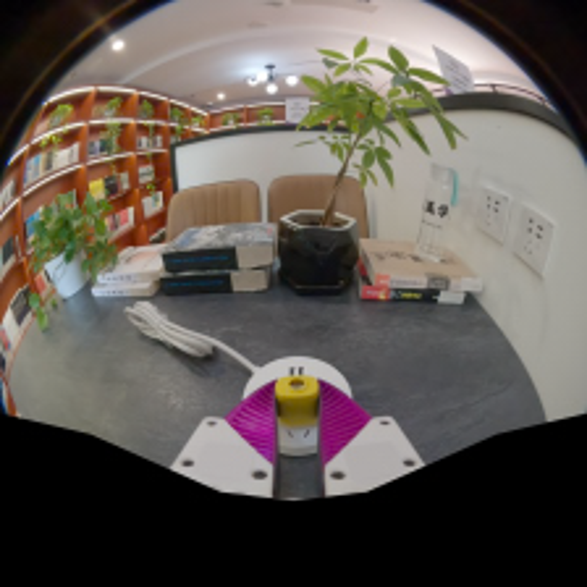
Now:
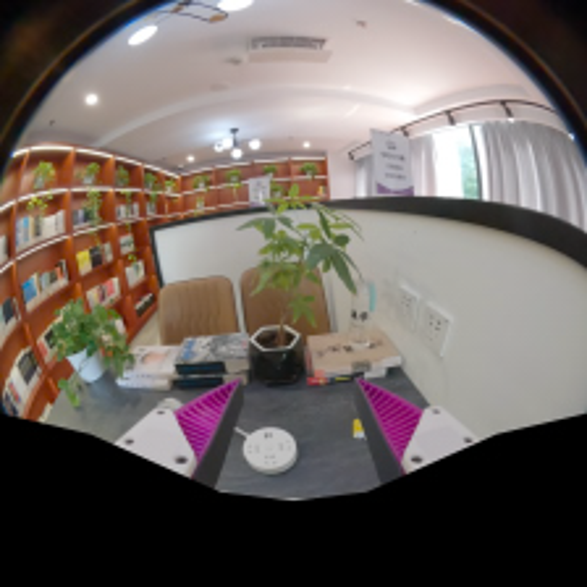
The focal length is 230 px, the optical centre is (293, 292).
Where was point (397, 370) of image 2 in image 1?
[473, 301]
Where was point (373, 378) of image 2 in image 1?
[448, 304]
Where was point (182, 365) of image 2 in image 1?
[172, 255]
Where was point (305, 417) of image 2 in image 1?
[359, 347]
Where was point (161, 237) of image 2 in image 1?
[181, 153]
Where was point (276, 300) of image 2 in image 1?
hidden
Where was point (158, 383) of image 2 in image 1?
[139, 287]
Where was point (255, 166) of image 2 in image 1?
hidden
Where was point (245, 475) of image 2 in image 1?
hidden
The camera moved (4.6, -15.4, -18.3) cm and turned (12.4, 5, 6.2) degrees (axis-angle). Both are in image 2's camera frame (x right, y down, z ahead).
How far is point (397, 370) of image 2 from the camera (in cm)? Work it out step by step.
Match in image 1: (473, 301)
Lens distortion: too large to triangulate
Depth ≈ 55.6 cm
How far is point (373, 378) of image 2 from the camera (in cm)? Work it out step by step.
Match in image 1: (448, 304)
Lens distortion: too large to triangulate
Depth ≈ 54.3 cm
